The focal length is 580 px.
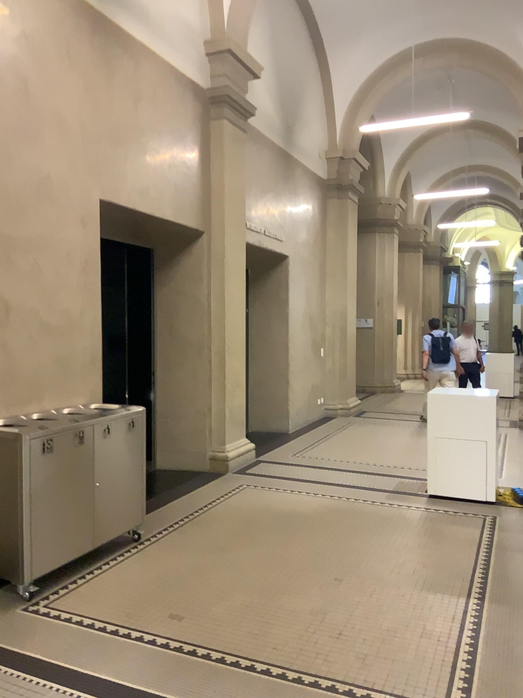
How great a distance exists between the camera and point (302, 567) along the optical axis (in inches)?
152

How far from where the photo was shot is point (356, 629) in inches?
120

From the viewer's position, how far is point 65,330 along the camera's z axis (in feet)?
14.6

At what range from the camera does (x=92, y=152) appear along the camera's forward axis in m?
4.72

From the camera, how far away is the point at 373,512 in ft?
16.3

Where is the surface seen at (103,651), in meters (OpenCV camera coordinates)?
(-0.78, 1.55, 2.89)

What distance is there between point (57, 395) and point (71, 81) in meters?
2.43

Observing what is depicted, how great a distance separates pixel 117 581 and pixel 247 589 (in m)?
0.84

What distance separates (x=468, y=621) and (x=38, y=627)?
2.33 metres

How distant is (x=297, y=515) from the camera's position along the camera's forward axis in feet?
16.1

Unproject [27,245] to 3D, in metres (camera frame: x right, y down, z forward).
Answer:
(-1.65, -0.68, 4.09)

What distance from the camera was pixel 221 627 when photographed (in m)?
3.10

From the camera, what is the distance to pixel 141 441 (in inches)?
174

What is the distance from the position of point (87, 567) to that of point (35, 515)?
62 cm

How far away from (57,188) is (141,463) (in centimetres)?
217

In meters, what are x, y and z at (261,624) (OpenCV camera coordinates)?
(0.01, 1.53, 3.12)

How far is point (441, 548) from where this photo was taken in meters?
4.15
